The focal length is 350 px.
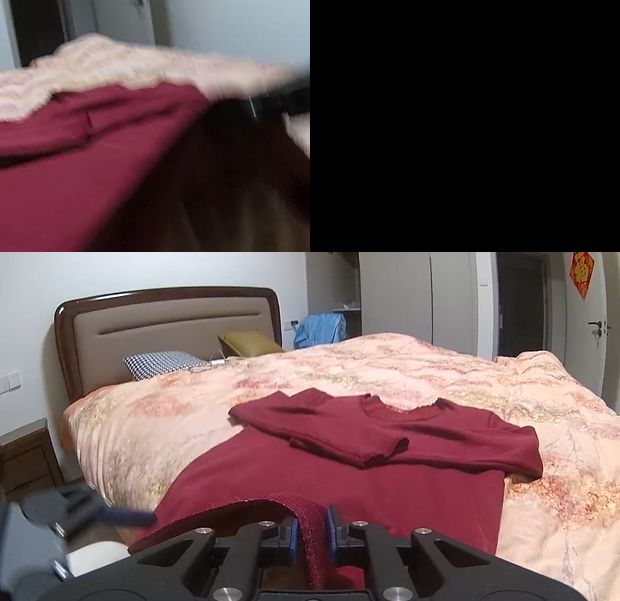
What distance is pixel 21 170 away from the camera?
32.7 cm

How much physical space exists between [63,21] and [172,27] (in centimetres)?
210.8

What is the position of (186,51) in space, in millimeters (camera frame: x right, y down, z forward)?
(261, -607, 2774)

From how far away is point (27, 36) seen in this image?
167.73 inches

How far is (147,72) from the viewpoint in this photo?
832 mm

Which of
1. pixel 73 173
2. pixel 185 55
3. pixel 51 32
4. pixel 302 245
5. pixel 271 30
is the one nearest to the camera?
pixel 302 245

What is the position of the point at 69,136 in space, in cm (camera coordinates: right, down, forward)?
(-9.3, 1.0, 37.6)

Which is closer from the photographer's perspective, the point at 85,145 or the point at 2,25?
the point at 85,145

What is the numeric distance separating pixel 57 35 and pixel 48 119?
433.0 centimetres

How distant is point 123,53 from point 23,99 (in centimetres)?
52.6

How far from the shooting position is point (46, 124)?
1.463 ft

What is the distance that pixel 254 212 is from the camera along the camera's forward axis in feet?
0.855

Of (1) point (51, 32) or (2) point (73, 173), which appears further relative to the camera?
(1) point (51, 32)

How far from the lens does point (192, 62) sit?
89.5cm

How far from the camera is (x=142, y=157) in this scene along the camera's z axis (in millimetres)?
324

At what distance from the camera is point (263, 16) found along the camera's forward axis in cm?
195.9

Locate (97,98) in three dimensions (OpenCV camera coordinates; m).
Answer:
(-0.085, -0.043, 0.517)

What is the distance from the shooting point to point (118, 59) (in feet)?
3.510

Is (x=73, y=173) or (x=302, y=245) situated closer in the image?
(x=302, y=245)

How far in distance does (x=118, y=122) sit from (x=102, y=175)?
5.38 inches

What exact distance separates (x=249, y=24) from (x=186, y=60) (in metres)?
1.353

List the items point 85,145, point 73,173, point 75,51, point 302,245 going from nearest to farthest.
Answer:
1. point 302,245
2. point 73,173
3. point 85,145
4. point 75,51

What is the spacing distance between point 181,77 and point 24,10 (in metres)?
4.103
